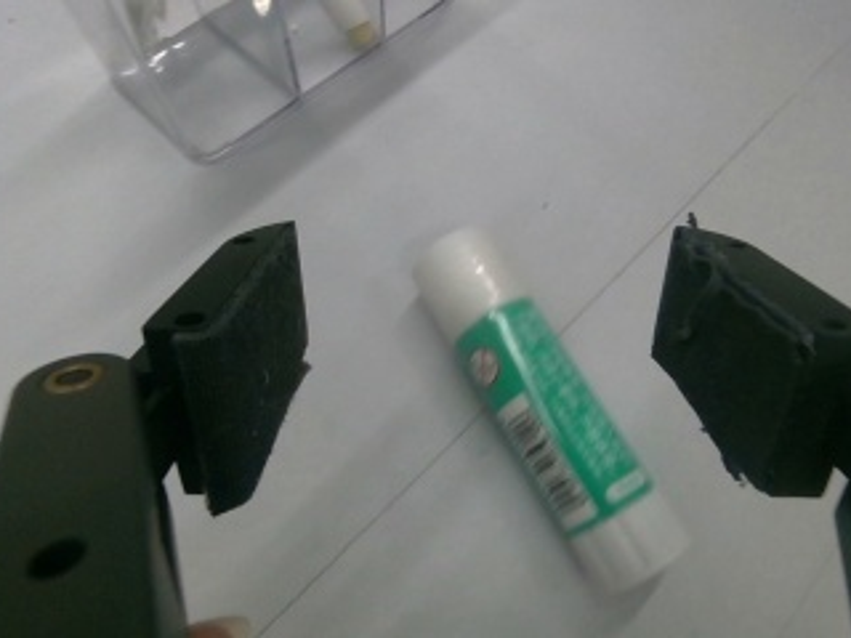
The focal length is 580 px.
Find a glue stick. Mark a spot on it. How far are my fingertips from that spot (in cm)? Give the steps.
Where the fingertips would meet: pixel (469, 293), depth ≈ 10.8 cm
Glue stick: pixel (551, 405), depth ≈ 13.9 cm
Ahead = object depth - fingertip depth = 13.9 - 10.8 = 3.1 cm
Right of the fingertips ≈ 2.1 cm
Down from the fingertips ≈ 2.5 cm
Distance = √(ahead² + right² + down²) = √(3.1² + 2.1² + 2.5²) = 4.5 cm
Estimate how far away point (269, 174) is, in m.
0.19
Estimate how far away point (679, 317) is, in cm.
9.6
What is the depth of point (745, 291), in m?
0.08
